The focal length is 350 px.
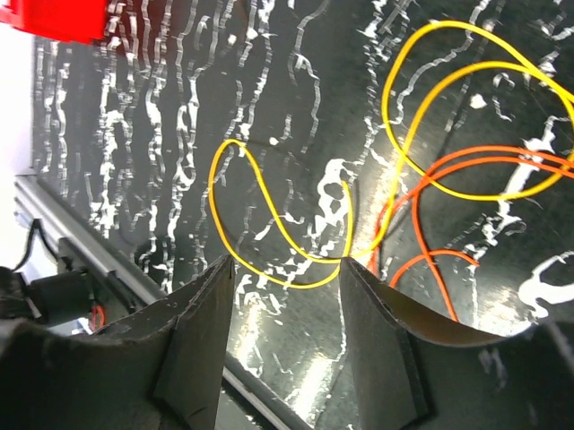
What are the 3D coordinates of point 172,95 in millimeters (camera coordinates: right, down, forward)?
(-110, -115, 326)

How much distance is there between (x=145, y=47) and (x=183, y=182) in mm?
140

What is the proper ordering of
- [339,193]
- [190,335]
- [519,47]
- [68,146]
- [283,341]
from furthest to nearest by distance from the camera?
[68,146], [283,341], [339,193], [519,47], [190,335]

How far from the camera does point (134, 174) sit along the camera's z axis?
1.253 ft

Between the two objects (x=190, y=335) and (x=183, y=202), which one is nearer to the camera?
(x=190, y=335)

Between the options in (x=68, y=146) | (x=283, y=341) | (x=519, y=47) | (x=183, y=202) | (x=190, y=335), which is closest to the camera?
(x=190, y=335)

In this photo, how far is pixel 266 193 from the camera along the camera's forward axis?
0.271 meters

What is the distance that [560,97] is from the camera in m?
0.158

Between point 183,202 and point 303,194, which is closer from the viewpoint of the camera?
point 303,194

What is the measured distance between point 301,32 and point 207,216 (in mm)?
170

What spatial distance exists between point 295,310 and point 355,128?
0.462ft

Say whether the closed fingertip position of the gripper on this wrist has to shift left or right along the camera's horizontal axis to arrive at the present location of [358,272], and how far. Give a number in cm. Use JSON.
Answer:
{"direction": "right", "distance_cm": 2.5}

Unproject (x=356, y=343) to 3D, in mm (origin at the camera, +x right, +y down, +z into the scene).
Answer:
(21, 40, 113)

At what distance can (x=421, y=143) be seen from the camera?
19.8 cm

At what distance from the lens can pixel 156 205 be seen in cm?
36.4

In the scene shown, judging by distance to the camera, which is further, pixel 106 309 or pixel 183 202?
pixel 106 309

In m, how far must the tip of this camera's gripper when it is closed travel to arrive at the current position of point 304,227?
0.106

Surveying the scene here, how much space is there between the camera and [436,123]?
0.192m

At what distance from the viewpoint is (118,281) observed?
431 mm

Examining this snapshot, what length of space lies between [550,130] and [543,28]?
0.047 m

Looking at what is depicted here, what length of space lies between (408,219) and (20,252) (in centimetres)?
76.2

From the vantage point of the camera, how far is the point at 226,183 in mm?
297

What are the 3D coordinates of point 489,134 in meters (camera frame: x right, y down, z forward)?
(0.101, -0.043, 0.177)

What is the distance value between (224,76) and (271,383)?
0.845 feet

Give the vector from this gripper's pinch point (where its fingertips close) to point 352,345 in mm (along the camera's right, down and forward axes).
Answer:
(23, 23, -31)

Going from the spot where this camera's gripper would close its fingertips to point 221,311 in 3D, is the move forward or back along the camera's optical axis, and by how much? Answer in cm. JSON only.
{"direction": "back", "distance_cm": 3.0}

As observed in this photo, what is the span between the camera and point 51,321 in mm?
414
